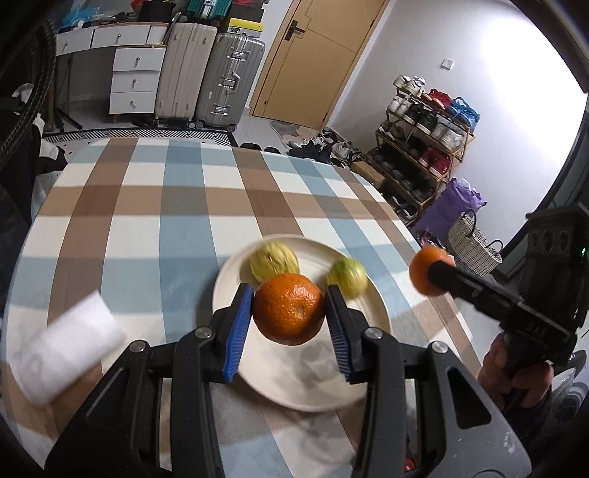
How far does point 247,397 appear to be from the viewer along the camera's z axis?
0.18 m

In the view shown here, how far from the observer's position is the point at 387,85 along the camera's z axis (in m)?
2.04

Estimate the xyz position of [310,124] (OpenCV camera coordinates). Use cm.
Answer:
(29.8, -146.2, 284.1)

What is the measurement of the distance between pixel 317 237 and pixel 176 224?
231mm

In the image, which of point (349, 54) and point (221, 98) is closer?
point (221, 98)

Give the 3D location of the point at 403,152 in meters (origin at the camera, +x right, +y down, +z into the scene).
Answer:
(0.980, -0.680, 1.663)

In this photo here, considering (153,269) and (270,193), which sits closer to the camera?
(153,269)

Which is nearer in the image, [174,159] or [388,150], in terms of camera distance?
[174,159]

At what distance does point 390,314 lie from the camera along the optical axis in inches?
12.77

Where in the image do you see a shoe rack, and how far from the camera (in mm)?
(423, 147), 1582 mm

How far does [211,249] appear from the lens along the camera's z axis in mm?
288

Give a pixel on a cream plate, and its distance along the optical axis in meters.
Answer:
(295,382), 0.200 meters

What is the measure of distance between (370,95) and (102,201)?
289.9cm

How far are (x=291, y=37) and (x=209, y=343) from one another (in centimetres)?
279.7

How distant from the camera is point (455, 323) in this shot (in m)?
0.37

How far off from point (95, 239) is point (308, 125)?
3043mm

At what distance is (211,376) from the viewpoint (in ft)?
0.21

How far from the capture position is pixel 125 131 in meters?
1.31

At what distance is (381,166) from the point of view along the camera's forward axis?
1.86 m
